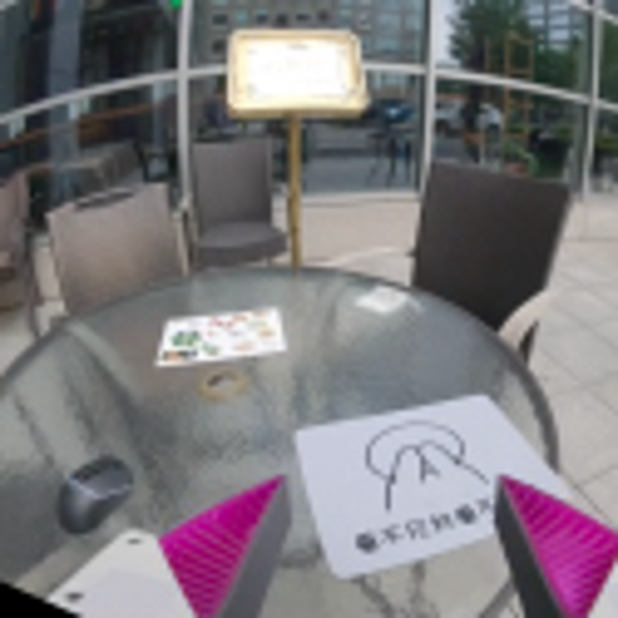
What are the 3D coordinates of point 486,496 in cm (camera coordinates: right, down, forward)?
(18.0, 19.9, 39.5)

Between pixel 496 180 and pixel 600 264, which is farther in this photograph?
pixel 600 264

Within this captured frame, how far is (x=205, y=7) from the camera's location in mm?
2367

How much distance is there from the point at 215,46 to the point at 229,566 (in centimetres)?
312.0

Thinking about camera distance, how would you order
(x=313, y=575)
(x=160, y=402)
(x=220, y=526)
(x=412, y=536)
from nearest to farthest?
(x=220, y=526) → (x=313, y=575) → (x=412, y=536) → (x=160, y=402)

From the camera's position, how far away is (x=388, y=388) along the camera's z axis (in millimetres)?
589

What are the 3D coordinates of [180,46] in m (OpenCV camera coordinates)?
(-0.947, -1.736, 2.425)

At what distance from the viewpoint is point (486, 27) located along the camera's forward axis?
2698 mm

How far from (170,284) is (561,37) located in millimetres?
3845

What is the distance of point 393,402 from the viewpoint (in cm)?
55.6

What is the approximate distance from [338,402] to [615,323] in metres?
2.382

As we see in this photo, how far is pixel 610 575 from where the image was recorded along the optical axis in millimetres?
68

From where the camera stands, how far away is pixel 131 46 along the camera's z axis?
2.473 m

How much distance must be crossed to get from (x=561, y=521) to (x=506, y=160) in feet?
12.359

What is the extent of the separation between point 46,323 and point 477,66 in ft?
12.120

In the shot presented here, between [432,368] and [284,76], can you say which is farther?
[284,76]

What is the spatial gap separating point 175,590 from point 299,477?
1.284 ft

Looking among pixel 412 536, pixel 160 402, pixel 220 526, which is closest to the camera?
pixel 220 526

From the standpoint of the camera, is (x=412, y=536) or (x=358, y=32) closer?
(x=412, y=536)

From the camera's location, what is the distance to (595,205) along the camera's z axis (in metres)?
3.329

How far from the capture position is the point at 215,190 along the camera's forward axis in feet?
8.569

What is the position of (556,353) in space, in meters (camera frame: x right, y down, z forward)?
(1.248, 0.228, 1.943)

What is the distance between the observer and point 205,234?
2543 mm
